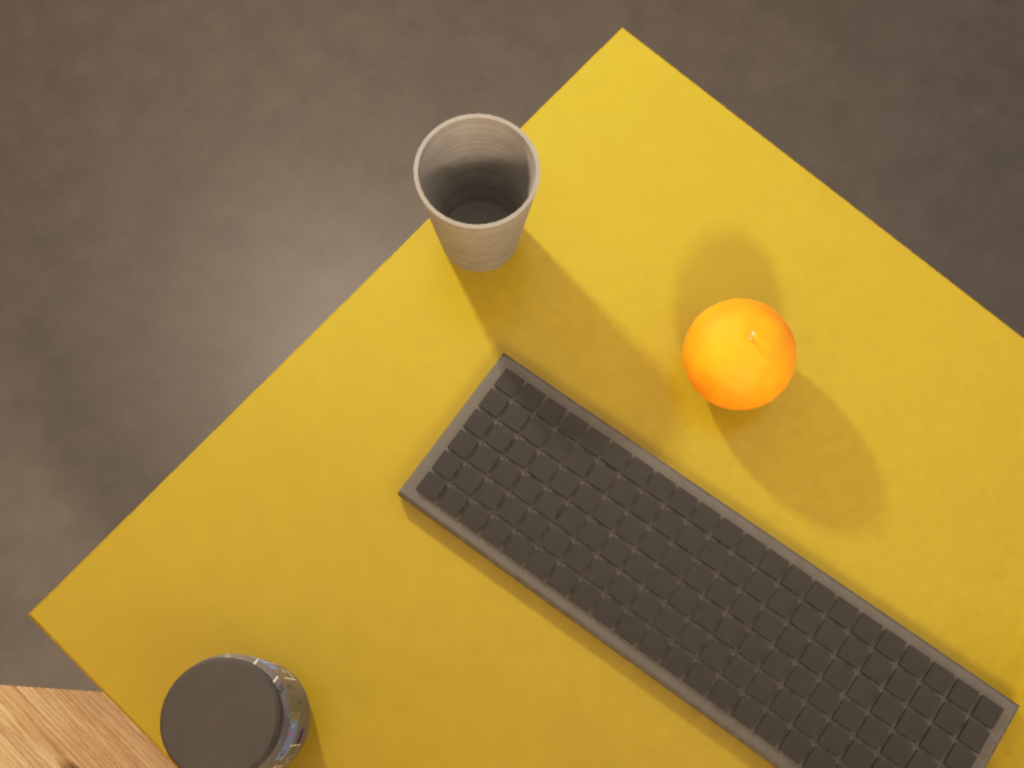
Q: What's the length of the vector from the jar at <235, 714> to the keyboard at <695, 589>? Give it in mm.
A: 319mm.
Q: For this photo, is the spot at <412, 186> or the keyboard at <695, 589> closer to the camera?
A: The keyboard at <695, 589>.
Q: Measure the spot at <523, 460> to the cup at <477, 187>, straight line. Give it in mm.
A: 215mm.
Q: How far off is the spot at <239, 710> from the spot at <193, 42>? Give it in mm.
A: 1406mm.
